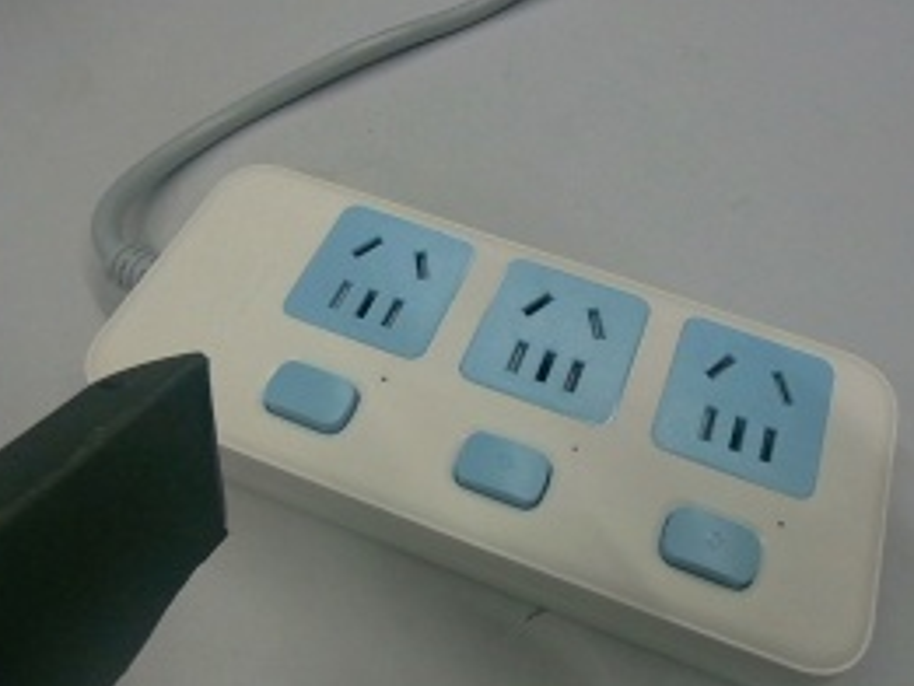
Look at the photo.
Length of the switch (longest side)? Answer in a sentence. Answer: The estimated length of the switch is 0.018 m.
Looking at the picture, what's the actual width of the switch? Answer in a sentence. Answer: From the image, the width of the switch is estimated at 0.012 m.
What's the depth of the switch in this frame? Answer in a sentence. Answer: Along the camera's viewing axis, the switch is 0.148 m out.
